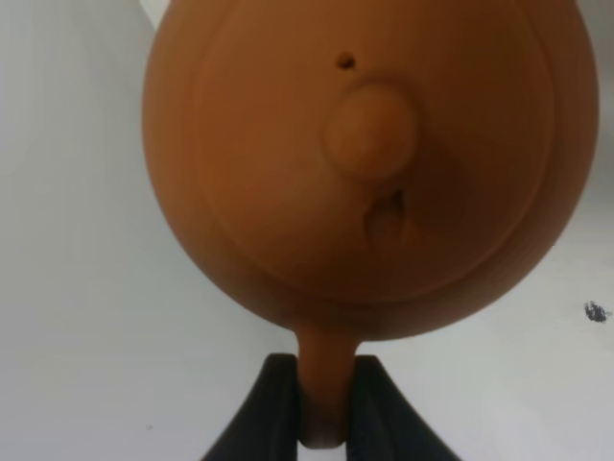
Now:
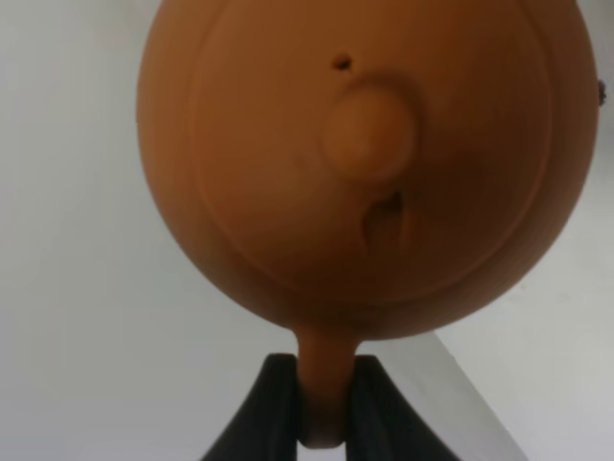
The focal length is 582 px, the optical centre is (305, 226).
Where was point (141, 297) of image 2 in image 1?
[18, 252]
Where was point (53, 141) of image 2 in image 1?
out of view
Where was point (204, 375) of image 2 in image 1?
[78, 344]
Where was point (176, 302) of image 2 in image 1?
[56, 262]
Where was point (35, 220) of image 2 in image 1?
out of view
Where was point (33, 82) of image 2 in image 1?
out of view
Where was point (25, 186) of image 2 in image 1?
out of view
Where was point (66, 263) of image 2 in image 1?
out of view
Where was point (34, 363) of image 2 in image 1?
out of view
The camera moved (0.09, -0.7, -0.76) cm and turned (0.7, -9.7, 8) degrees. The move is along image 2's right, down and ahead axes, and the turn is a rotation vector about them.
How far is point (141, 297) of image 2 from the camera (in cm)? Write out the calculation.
Match in image 1: (18, 252)
Lens distortion: small
With the camera's turn undone = (18, 252) rotated by (-0.7, 9.7, -8) degrees = (138, 288)
Disparity in y = 288 - 297 = -9 px, too small to triangulate
Estimated depth ≈ 40.2 cm
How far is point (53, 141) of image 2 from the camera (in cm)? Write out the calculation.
Match in image 1: out of view, so can't triangulate
Estimated depth ≈ 37.9 cm
